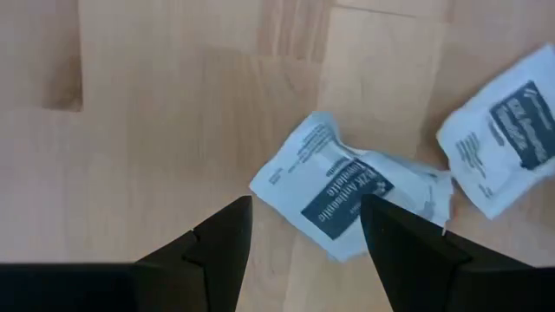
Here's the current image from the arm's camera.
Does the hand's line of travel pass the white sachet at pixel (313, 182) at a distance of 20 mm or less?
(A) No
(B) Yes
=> B
